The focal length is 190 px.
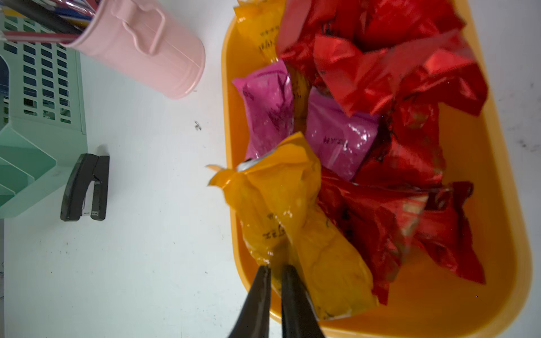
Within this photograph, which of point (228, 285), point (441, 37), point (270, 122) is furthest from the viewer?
point (228, 285)

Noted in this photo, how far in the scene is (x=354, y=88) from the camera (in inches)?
3.76

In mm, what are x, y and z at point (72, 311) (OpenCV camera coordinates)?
(-339, 228, 323)

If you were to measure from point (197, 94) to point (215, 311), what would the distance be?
258 millimetres

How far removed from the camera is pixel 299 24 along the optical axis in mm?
112

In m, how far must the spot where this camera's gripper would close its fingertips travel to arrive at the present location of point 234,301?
0.157

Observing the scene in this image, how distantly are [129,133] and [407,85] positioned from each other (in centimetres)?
36.8

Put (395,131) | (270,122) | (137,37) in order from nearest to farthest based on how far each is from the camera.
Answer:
(395,131) → (270,122) → (137,37)

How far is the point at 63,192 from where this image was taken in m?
0.366

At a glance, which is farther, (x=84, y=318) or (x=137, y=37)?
(x=84, y=318)

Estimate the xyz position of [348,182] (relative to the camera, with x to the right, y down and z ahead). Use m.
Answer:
(0.051, 0.008, 0.123)

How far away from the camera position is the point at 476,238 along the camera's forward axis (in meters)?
0.110

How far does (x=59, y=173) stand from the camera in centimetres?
33.5

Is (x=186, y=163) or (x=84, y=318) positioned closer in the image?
(x=186, y=163)

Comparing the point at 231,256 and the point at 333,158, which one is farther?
the point at 231,256

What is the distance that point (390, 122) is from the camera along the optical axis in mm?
115

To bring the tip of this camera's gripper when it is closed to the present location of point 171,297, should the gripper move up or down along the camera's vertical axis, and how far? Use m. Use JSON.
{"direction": "down", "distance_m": 0.108}

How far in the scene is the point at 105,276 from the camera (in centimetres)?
30.0

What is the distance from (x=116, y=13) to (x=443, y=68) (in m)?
0.242

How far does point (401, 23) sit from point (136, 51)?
0.226 m

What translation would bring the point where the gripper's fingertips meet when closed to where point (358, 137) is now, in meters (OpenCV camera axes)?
(0.055, -0.069, 0.025)

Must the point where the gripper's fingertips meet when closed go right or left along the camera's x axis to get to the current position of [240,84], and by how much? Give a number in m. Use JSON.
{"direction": "left", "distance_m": 0.022}

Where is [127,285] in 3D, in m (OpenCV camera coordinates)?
(-0.212, 0.162, 0.280)

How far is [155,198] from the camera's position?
27.5 cm

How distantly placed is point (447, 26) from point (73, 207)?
451 millimetres

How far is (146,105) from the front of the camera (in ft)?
0.977

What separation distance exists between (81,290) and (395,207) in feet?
1.563
